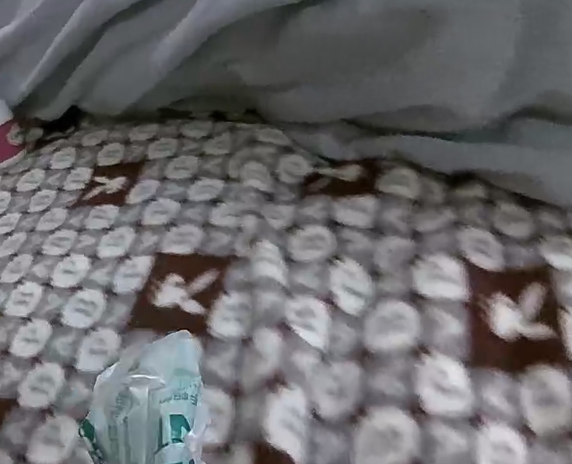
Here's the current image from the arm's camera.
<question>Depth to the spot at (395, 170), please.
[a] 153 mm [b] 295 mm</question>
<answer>b</answer>
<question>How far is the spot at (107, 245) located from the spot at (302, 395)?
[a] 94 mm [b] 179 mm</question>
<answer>b</answer>
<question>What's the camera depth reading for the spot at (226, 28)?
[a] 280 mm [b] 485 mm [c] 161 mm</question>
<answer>a</answer>
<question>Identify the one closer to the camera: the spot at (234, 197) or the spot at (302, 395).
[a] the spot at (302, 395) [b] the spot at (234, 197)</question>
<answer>a</answer>
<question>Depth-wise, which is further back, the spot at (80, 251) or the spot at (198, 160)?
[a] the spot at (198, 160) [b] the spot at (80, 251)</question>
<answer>a</answer>
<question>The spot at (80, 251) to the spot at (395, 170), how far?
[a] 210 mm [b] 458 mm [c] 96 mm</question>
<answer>a</answer>
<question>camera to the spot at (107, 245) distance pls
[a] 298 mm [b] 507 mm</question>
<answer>a</answer>
